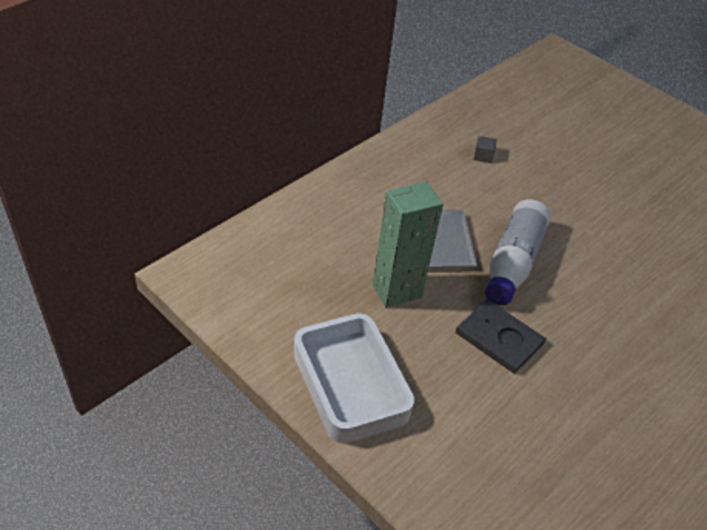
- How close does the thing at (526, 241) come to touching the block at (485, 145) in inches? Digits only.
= 4.2
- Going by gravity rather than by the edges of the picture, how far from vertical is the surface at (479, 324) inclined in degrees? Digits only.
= 89
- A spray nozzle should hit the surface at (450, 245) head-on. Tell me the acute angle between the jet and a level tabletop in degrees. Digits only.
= 90
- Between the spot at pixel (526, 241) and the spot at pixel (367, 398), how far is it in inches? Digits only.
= 10.2
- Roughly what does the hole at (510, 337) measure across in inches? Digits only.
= 1.1
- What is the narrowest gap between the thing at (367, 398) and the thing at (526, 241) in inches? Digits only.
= 5.2
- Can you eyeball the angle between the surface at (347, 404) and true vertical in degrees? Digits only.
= 90
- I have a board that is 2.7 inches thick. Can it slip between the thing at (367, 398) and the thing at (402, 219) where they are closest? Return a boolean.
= False
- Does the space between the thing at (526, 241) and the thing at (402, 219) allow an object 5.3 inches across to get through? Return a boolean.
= False
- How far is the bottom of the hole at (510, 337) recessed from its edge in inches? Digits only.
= 0.2
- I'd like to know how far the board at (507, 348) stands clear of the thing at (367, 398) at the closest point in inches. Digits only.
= 3.4
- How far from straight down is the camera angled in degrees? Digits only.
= 43
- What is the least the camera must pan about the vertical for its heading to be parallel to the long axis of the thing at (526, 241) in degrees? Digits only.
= 18
